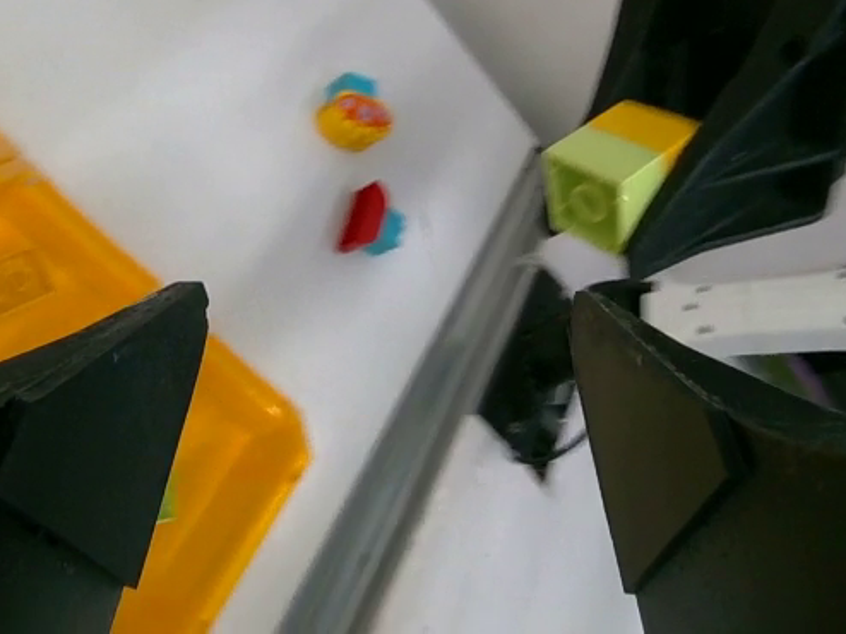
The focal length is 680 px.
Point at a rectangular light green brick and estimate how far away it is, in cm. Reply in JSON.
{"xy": [603, 179], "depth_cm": 20.3}
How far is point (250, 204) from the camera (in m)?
0.524
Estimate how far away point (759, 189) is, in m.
0.225
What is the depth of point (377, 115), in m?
0.600
